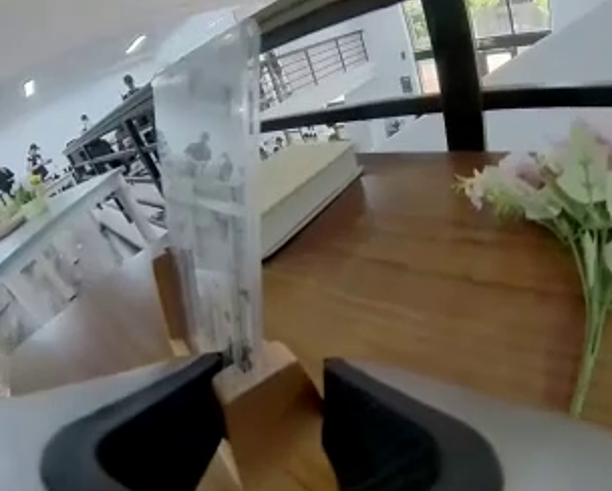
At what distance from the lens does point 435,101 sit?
431 millimetres

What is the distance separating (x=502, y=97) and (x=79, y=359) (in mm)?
642

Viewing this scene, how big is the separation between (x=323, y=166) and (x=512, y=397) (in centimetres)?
30.7

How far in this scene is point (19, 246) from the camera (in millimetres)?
781

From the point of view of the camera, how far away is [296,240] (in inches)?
13.66

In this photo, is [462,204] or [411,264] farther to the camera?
[462,204]

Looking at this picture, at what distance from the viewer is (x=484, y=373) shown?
6.51 inches

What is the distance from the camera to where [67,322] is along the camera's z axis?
360mm

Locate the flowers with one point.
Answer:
(602, 194)

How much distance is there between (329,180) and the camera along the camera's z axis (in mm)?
383

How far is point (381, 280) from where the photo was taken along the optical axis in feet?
0.838

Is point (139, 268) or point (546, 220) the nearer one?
point (546, 220)

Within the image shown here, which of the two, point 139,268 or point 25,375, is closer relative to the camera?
point 25,375

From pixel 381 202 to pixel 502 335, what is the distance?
0.209 meters

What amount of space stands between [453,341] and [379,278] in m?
0.084

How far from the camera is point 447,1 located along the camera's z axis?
31.3 centimetres

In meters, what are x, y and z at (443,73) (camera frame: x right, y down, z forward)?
(0.208, -0.246, 0.386)

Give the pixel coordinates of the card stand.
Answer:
(204, 186)

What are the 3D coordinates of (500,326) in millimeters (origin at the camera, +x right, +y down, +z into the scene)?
(126, 55, 183)
